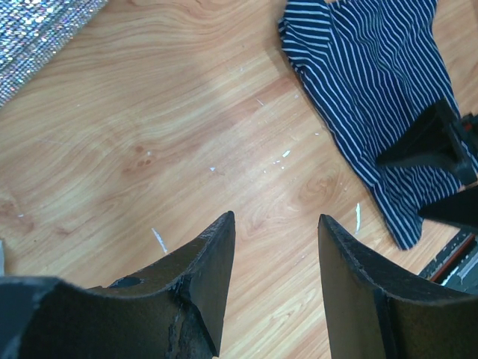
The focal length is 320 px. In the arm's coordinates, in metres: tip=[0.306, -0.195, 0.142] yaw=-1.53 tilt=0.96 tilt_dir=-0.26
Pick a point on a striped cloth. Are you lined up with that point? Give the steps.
Striped cloth: pixel (360, 48)
Going straight down, the gripper lands at: (212, 203)
Error right in the picture: about 0.143 m
Error up in the picture: about 0.155 m
Picture right, in the arm's axes = (cos(yaw), sin(yaw)) = (cos(-1.53), sin(-1.53)) = (0.041, -0.999)
Picture up, in the arm's axes = (-sin(yaw), cos(yaw)) = (0.999, 0.041)
Move = error right * picture right + error up * picture up = 0.143 * (0.041, -0.999) + 0.155 * (0.999, 0.041) = (0.161, -0.137) m
New position = tip + move = (0.306, -0.195) + (0.161, -0.137) = (0.467, -0.332) m
Distance to move = sqrt(0.161^2 + (-0.137)^2) = 0.211 m
Lined up (within 0.02 m)? 0.211 >= 0.02, so no
